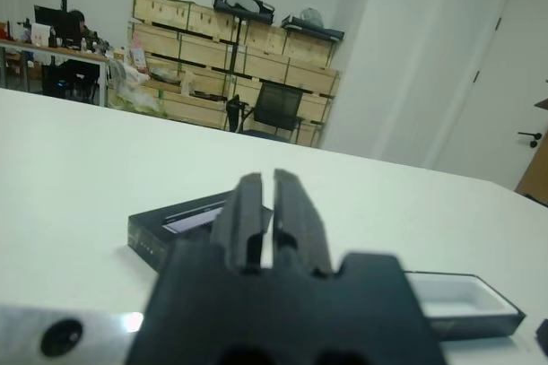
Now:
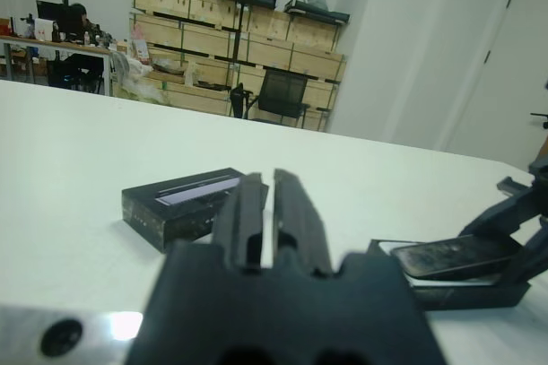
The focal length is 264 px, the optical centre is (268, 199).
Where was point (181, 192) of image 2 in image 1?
[188, 218]
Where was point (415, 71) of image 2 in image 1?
[407, 88]
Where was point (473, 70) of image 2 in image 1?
[462, 89]
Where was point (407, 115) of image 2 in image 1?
[398, 130]
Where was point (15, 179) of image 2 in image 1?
[17, 199]
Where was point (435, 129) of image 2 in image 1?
[425, 145]
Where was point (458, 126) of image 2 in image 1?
[448, 142]
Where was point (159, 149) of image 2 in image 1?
[160, 166]
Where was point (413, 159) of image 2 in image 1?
[407, 178]
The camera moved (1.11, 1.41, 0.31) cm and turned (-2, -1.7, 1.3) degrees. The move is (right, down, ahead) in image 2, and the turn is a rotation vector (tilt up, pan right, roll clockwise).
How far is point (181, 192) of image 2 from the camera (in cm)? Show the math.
Same point in image 1: (188, 218)
Lens distortion: small
With the camera's turn undone = (188, 218) rotated by (2, 1.7, -1.3) degrees = (197, 210)
Shift in y = 210 - 192 = 18 px
Pixels from centre = 210 - 199 = 11 px
Depth = (focal length * move down - pixels from centre * move ahead) / shift = (264 * 1.41 - 11 * 0.31) / 18 = (372.24 - 3.41) / 18 = 368.83 / 18 = 20.5 cm
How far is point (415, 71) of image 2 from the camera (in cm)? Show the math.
Same point in image 1: (407, 88)
Lens distortion: small
With the camera's turn undone = (407, 88) rotated by (2, 1.7, -1.3) degrees = (417, 72)
Shift in x = 417 - 415 = 2 px, too small to triangulate
Depth by eye ~ 276.6 cm
